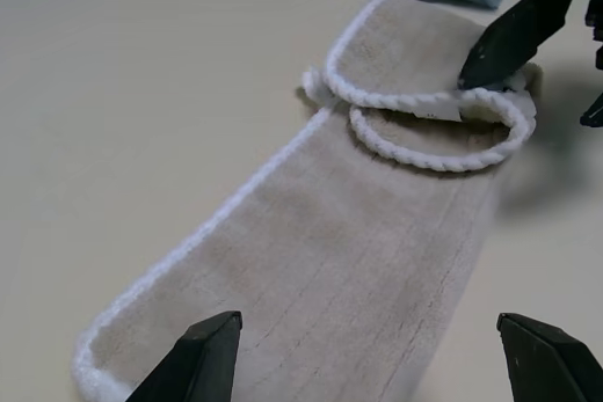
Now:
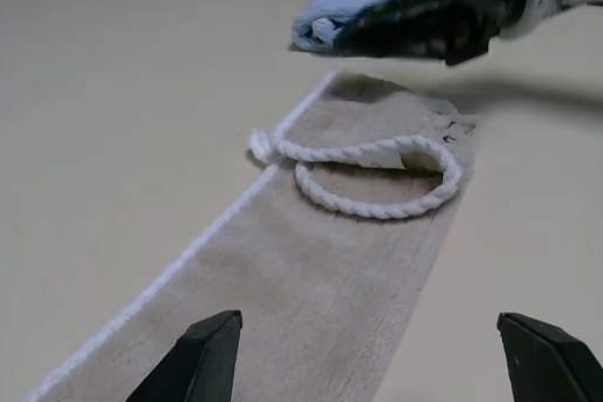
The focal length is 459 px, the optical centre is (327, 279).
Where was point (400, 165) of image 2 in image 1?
[458, 118]
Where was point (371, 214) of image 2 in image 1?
[428, 166]
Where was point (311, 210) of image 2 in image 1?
[368, 157]
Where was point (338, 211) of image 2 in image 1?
[394, 160]
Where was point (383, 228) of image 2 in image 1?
[442, 181]
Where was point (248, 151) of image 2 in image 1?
[300, 89]
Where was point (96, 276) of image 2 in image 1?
[153, 205]
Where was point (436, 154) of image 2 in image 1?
[502, 110]
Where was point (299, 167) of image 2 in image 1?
[354, 111]
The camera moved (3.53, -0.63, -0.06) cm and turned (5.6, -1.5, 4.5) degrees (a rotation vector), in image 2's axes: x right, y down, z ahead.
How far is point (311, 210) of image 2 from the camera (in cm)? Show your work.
In image 1: (368, 157)
Lens distortion: small
Corrected for the turn = (368, 157) rotated by (-5.6, 1.5, -4.5) degrees = (371, 200)
Disparity in x = 371 - 311 = 60 px
Pixels from centre = 371 - 327 = 44 px
Depth = (focal length * move right - pixels from centre * move ahead) / disparity = (459 * 3.53 - 44 * (-0.06)) / 60 = (1620.27 - (-2.64)) / 60 = 1622.91 / 60 = 27.0 cm
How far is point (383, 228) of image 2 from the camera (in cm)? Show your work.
In image 1: (442, 181)
Lens distortion: small
Corrected for the turn = (442, 181) rotated by (-5.6, 1.5, -4.5) degrees = (447, 218)
Disparity in x = 447 - 383 = 64 px
Pixels from centre = 447 - 327 = 120 px
Depth = (focal length * move right - pixels from centre * move ahead) / disparity = (459 * 3.53 - 120 * (-0.06)) / 64 = (1620.27 - (-7.2)) / 64 = 1627.47 / 64 = 25.4 cm
